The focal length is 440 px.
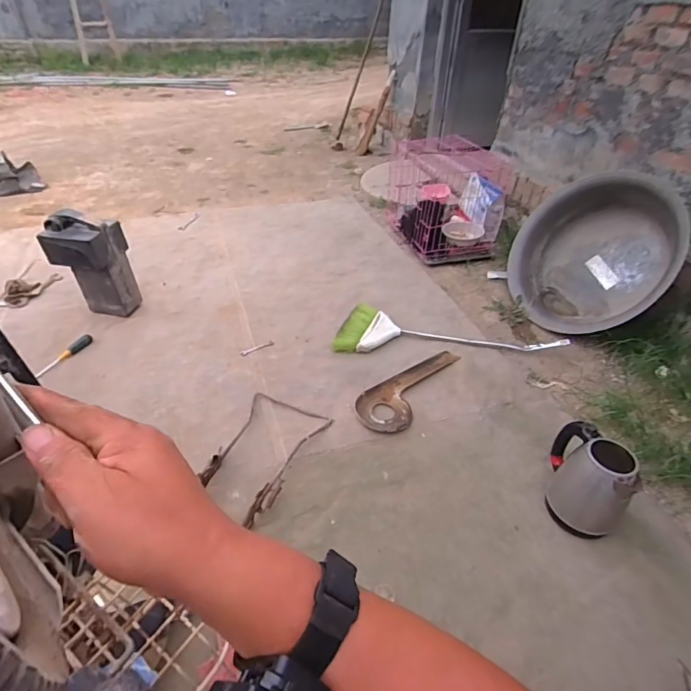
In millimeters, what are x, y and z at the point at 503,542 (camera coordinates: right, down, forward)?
(350, 436, 973)

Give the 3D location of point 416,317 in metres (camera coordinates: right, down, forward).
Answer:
(0.264, -0.106, 1.640)

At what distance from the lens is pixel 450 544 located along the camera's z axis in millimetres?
959

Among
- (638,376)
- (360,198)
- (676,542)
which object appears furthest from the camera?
(360,198)

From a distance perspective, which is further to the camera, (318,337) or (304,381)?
(318,337)

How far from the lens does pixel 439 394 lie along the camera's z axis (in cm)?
136.4

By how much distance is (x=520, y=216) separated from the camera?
2216 millimetres

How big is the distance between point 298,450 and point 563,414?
78.2 centimetres

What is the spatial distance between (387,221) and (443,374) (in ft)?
4.17

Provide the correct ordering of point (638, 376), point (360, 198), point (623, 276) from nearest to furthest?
1. point (638, 376)
2. point (623, 276)
3. point (360, 198)

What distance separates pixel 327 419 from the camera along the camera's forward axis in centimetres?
126.9

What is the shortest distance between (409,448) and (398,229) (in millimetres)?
1519

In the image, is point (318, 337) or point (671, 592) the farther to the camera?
point (318, 337)

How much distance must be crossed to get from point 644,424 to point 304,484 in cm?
91.2

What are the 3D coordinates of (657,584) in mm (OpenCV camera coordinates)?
(634, 487, 895)

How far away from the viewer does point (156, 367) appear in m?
1.42

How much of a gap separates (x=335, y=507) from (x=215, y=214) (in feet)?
6.22

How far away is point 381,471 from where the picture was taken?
1.13 m

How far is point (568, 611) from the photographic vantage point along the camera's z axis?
0.85 m

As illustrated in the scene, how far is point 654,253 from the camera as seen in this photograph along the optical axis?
1509mm

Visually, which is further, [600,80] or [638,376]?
[600,80]

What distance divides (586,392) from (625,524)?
1.476 ft

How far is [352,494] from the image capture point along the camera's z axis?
42.47 inches
